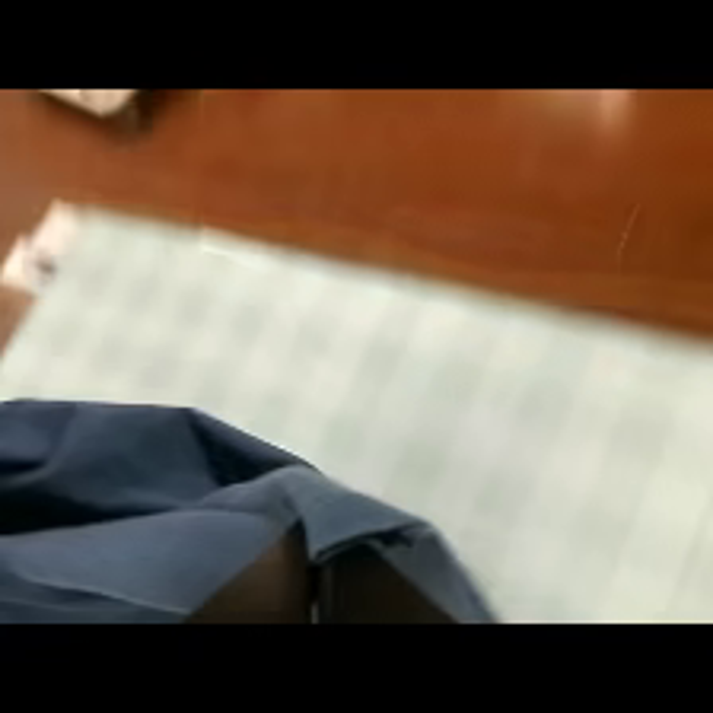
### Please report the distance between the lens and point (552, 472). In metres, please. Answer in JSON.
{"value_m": 0.56}

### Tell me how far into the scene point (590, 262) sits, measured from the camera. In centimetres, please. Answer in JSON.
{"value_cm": 61}

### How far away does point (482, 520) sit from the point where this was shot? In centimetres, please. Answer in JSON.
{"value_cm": 56}

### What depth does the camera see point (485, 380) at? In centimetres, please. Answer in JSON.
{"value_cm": 60}

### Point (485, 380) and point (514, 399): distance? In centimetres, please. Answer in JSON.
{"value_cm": 3}

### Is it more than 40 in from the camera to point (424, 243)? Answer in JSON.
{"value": false}

